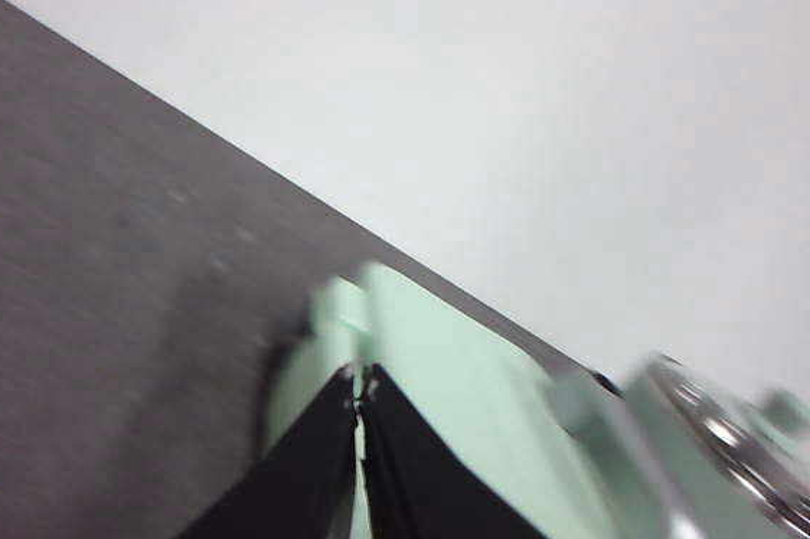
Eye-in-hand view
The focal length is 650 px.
In the approach direction, what's the distance between the fingertips and the lid (m)? Just the number. 0.237
Camera view: the lid left or right of the gripper? right
